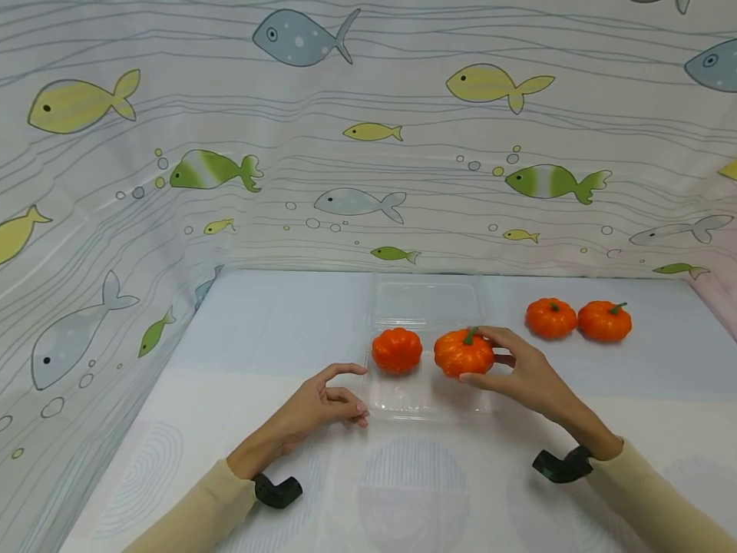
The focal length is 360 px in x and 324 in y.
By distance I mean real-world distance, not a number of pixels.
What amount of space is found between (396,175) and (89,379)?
21.50 inches

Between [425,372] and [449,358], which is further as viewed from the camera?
[425,372]

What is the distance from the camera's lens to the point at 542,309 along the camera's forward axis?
627 millimetres

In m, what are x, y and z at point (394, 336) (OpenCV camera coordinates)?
(0.040, 0.103, 0.557)

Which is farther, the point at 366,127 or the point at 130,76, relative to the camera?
the point at 366,127

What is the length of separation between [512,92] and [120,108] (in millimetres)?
514

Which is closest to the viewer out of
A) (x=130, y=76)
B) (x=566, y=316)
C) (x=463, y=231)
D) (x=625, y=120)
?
(x=130, y=76)

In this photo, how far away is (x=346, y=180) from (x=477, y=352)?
0.383 metres

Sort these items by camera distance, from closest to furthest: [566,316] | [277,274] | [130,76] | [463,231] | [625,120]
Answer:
[130,76], [625,120], [566,316], [463,231], [277,274]

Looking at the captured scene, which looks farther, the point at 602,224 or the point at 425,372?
the point at 602,224

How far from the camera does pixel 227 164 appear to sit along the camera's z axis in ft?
2.005

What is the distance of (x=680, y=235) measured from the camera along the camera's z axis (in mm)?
654

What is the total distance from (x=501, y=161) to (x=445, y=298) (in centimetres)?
29.4

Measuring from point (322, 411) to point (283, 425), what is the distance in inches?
1.97

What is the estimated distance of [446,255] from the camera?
741mm

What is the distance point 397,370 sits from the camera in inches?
22.22

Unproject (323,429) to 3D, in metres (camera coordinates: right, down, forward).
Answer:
(-0.066, 0.250, 0.534)

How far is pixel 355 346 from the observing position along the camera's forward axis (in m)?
0.635

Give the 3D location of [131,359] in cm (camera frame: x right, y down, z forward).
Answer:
(-34.7, 13.6, 55.1)

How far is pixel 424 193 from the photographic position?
2.116 ft

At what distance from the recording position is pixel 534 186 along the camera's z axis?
61.2 centimetres

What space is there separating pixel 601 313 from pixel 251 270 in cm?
69.7

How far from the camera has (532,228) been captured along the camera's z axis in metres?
0.674
